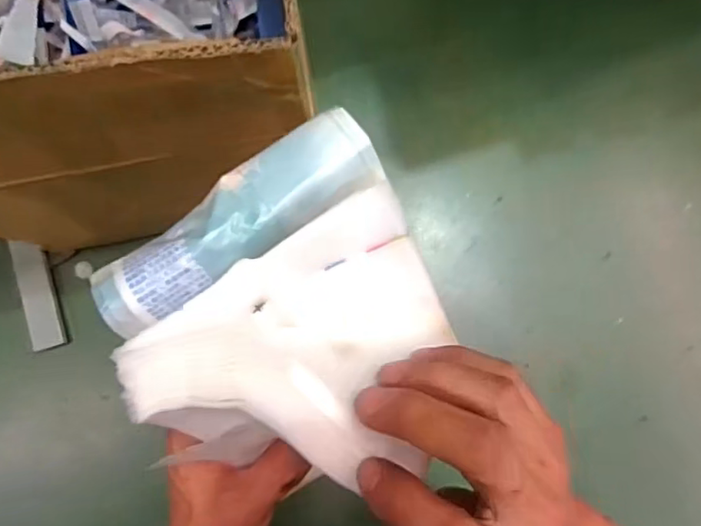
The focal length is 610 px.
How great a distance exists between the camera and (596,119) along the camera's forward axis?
73.0 centimetres

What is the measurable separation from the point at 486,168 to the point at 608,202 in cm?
14.6

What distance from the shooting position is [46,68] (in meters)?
0.330

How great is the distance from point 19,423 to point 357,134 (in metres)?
0.648

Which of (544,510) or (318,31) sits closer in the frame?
(544,510)

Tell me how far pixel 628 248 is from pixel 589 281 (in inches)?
2.32

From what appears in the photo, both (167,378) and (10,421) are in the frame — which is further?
(10,421)

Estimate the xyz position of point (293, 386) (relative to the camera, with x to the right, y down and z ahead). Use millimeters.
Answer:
(-23, 49, 241)

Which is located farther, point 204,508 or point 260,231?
point 204,508

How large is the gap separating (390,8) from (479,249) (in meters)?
0.313

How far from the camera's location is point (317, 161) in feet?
0.876

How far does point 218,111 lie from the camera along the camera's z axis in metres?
0.397

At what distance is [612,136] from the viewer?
72.4cm

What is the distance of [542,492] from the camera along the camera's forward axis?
0.797 ft

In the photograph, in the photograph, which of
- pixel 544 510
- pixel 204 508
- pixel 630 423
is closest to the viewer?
pixel 544 510

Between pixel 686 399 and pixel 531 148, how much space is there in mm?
339

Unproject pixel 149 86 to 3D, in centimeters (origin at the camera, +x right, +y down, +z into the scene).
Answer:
(-11.6, -10.2, 35.1)

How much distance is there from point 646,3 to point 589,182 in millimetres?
220

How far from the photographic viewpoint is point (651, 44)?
71.7 centimetres

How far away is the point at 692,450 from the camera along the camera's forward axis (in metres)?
0.683

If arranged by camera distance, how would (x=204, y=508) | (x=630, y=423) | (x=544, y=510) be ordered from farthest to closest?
(x=630, y=423) > (x=204, y=508) > (x=544, y=510)

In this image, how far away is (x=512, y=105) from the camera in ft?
2.422

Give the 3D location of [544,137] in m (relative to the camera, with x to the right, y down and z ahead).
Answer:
(0.234, -0.152, 0.735)
